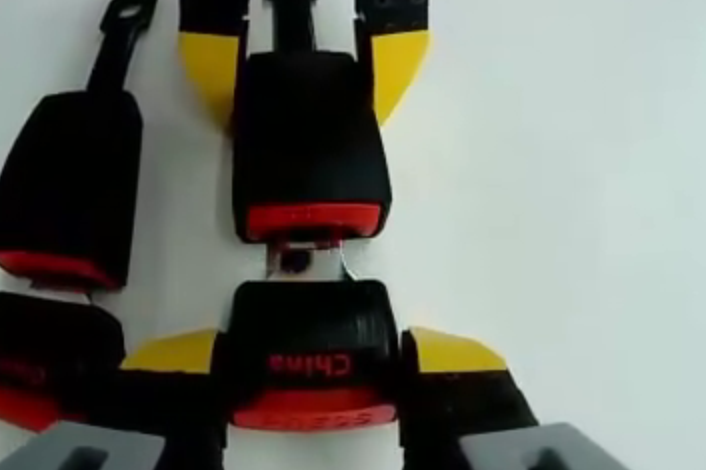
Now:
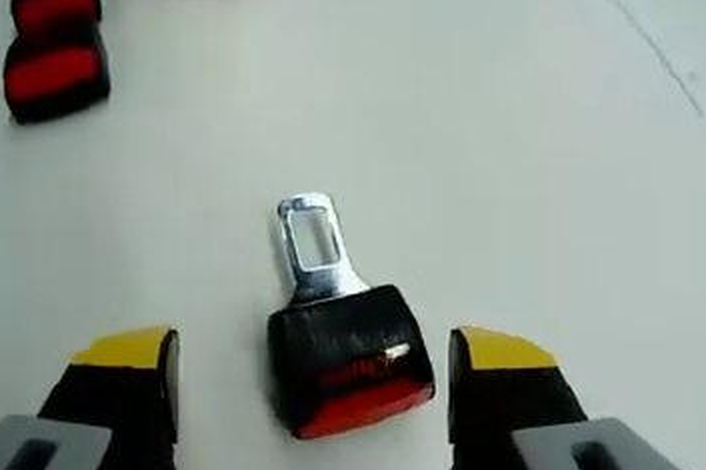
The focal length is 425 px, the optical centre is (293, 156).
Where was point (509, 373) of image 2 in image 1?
on the gripper
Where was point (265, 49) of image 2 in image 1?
hidden
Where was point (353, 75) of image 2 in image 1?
hidden
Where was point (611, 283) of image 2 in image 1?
out of view
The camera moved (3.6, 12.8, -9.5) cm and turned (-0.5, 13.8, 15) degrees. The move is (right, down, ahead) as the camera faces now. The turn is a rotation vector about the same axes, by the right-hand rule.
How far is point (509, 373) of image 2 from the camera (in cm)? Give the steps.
In image 1: it moves with the camera, so can't triangulate
Depth by eye ~ 7.8 cm
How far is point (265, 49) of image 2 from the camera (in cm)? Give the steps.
In image 1: hidden, so can't triangulate
Depth by eye ~ 22.9 cm
